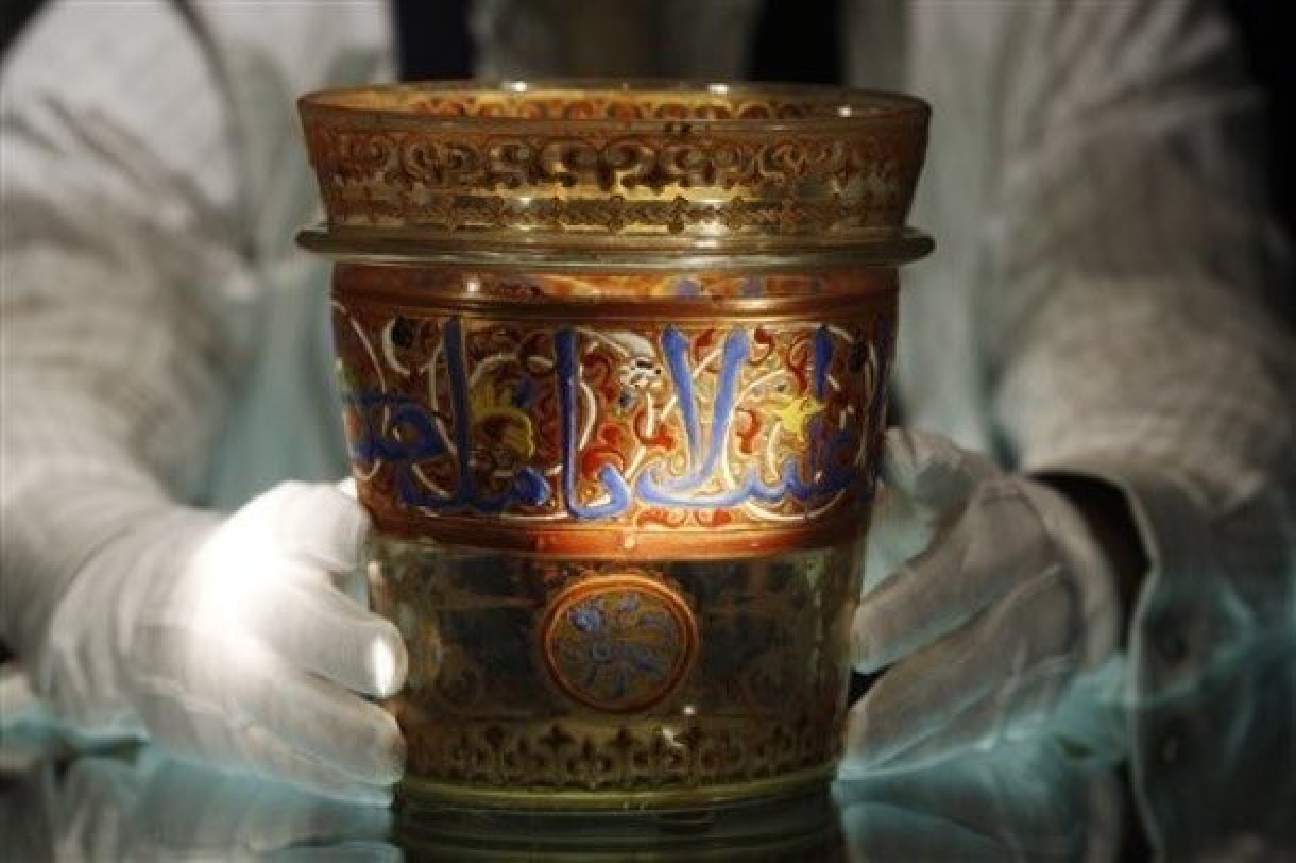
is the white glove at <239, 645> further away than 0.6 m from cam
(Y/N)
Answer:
Y
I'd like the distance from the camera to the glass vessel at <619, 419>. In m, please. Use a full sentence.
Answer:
Along the camera's viewing axis, the glass vessel at <619, 419> is 1.38 m out.
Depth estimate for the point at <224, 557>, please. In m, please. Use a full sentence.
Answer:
The distance between the lens and the point at <224, 557> is 1.49 m.
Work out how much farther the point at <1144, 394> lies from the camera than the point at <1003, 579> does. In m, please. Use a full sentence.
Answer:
Compared with the point at <1003, 579>, the point at <1144, 394> is farther from the lens by 0.33 m.
